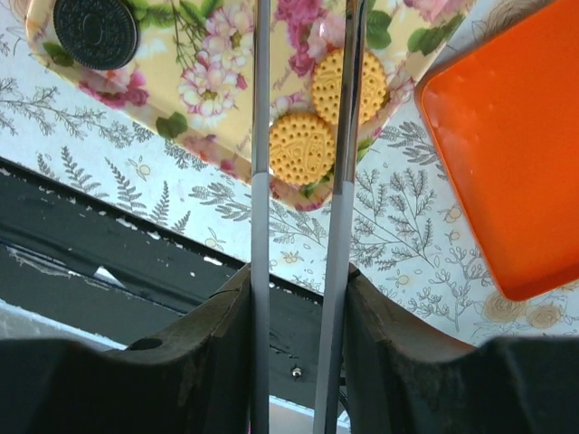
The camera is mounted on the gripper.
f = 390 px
Question: Checking: how far is the spot at (x=518, y=38) from my camera right now in cm?
Answer: It's 24.1 cm away.

Question: Range to the spot at (x=526, y=278) in cm?
Answer: Approximately 32.0 cm.

Question: Using depth, how far is the spot at (x=518, y=38) from the spot at (x=497, y=311) in cm?
Answer: I'd say 22.1 cm.

Question: What's the length of the vector from the spot at (x=311, y=303) to the spot at (x=81, y=62) in cm?
Answer: Best guess: 24.0 cm.

Question: How much distance separates the camera from the spot at (x=134, y=216) in cm?
Answer: I'd estimate 30.5 cm.

